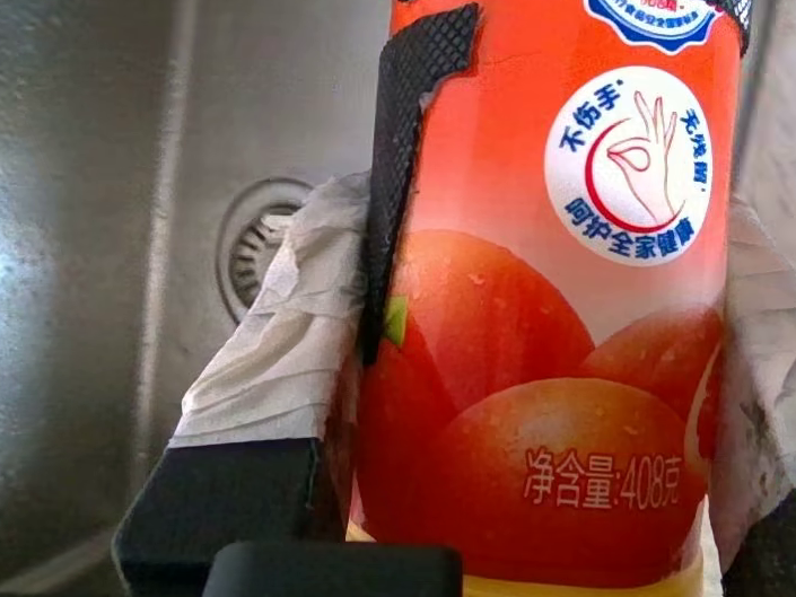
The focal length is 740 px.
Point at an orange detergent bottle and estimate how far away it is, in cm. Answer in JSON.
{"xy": [538, 386], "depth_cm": 9.6}
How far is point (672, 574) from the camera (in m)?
0.101
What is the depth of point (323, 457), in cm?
8.7
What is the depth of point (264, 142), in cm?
47.2
